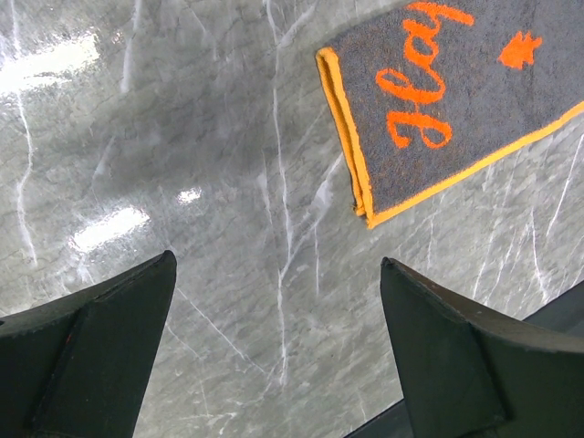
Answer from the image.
Query: Tell me how far into the scene the surface at (468, 360) sits, measured from the camera.
A) 1.5 inches
B) 3.0 inches
Result: B)
Query: Is the surface at (66, 145) further back in the scene than the surface at (340, 88)?
A) Yes
B) No
Result: B)
Query: Measure how much further back the surface at (506, 65) is relative to the surface at (86, 157).
A) 8.0 inches
B) 4.8 inches
C) 2.9 inches
Result: C)
Query: What's the camera depth reading for the surface at (459, 233)?
A) 7.8 inches
B) 5.1 inches
C) 12.0 inches
D) 18.3 inches
Result: C)
Query: What's the camera's distance to the surface at (474, 260)?
A) 12.8 inches
B) 6.2 inches
C) 26.7 inches
D) 55.5 inches
Result: A)
Query: How far is the surface at (459, 233) away from the surface at (66, 145)?
A) 21.2 inches
B) 11.4 inches
Result: B)
